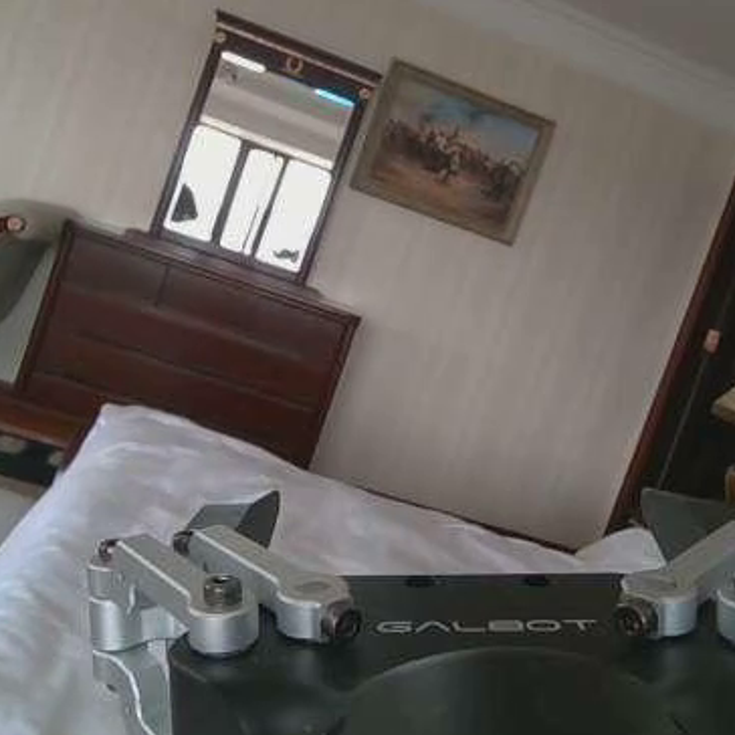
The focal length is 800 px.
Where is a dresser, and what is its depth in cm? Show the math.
Location: (158, 324)
Edges: (43, 305), (332, 395)
Apparent span = √((332 − 43)² + (395 − 305)²) = 303 px
Physical span ≈ 112.9 cm
Distance from the camera = focal length × physical span ÷ apparent span = 800 × 112.9 ÷ 303 = 298.1 cm
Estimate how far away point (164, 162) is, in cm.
339.8
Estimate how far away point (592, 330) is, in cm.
382.9
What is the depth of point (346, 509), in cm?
150.8
